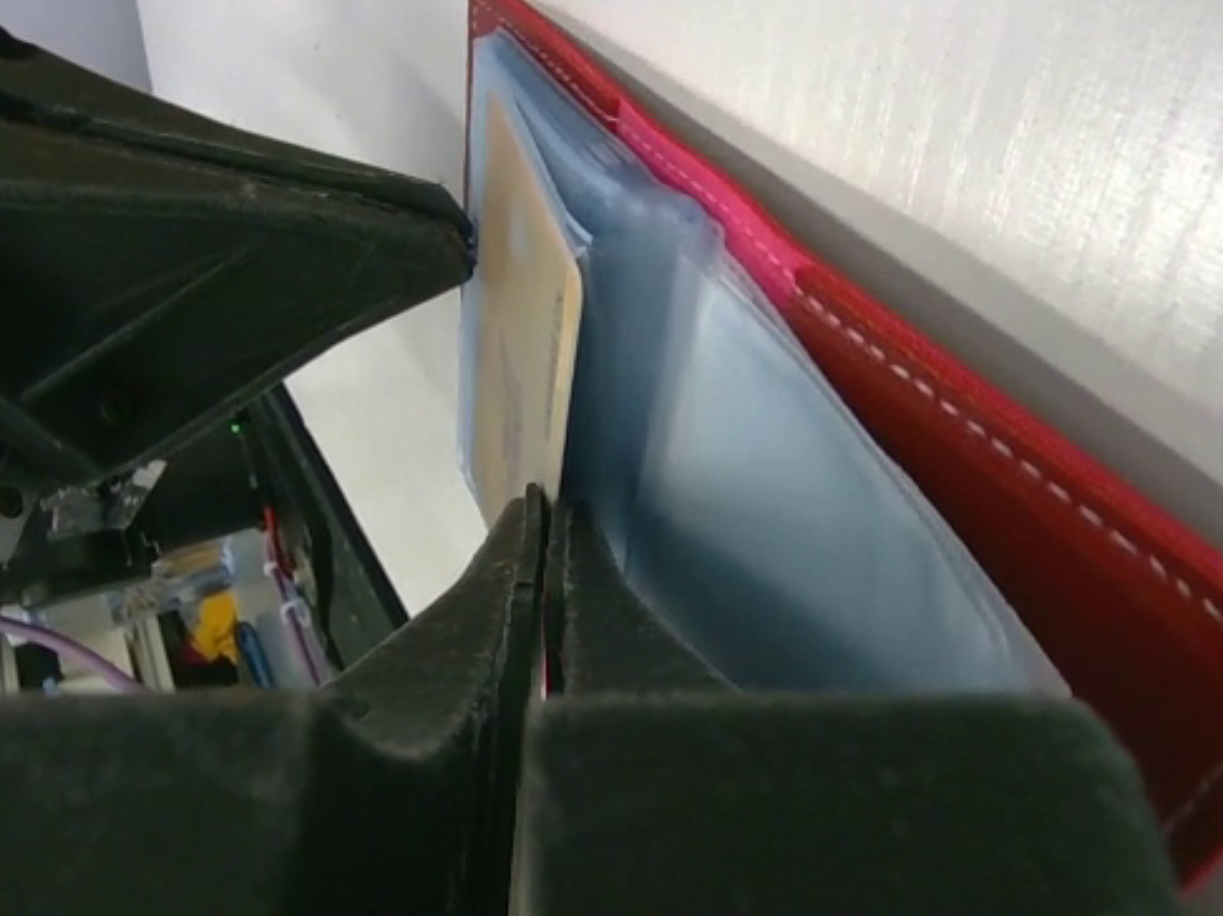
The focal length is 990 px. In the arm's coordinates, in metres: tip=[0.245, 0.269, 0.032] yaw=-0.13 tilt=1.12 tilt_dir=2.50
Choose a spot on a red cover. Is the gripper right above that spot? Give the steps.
Red cover: pixel (1216, 680)
Spot straight below the gripper: (663, 488)
Offset right in the image: about 0.086 m
Offset up in the image: about 0.025 m (as if seen from straight overhead; perspective puts the point's pixel below the landing spot)
Image right, in the arm's axes = (cos(yaw), sin(yaw)) = (cos(-0.13), sin(-0.13)) = (0.992, -0.130)
Image up, in the arm's axes = (-sin(yaw), cos(yaw)) = (0.130, 0.992)
Move = offset right * image right + offset up * image up = 0.086 * (0.992, -0.130) + 0.025 * (0.130, 0.992) = (0.089, 0.014) m
New position = tip + move = (0.245, 0.269) + (0.089, 0.014) = (0.334, 0.283) m
Distance to move = sqrt(0.089^2 + 0.014^2) = 0.090 m
Lined up (within 0.02 m)? 0.090 >= 0.02, so no
